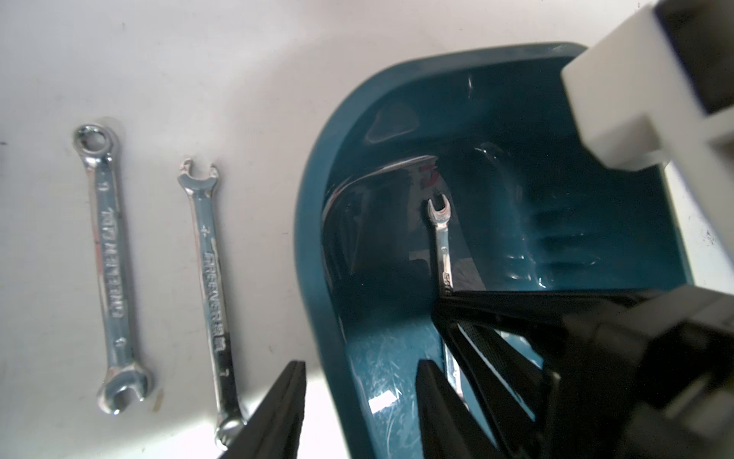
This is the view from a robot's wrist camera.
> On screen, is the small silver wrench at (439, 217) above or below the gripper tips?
Above.
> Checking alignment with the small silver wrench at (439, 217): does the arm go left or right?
Right.
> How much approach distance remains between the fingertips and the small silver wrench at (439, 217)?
Approximately 6.3 centimeters.
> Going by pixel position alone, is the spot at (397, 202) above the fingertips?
Yes.
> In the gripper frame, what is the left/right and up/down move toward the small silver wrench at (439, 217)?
4.1 centimeters right, 2.9 centimeters up.
